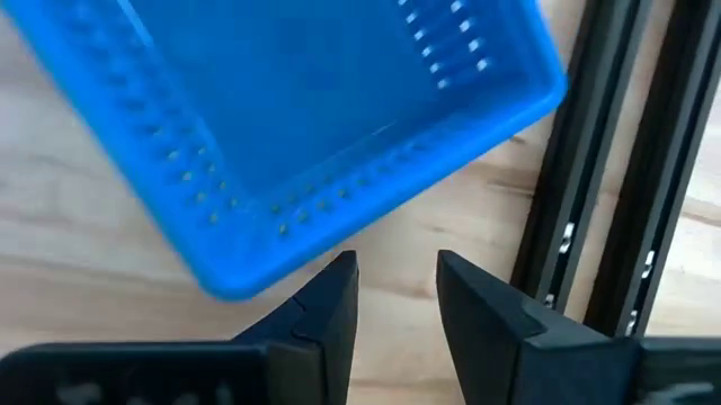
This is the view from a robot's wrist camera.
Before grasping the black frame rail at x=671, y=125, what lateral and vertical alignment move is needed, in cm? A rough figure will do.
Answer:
right 16 centimetres; up 3 centimetres
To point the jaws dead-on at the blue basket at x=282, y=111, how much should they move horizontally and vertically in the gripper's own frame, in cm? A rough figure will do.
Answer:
left 5 centimetres; up 4 centimetres
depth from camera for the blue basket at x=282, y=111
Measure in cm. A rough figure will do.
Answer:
16 centimetres
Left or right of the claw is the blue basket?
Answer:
left
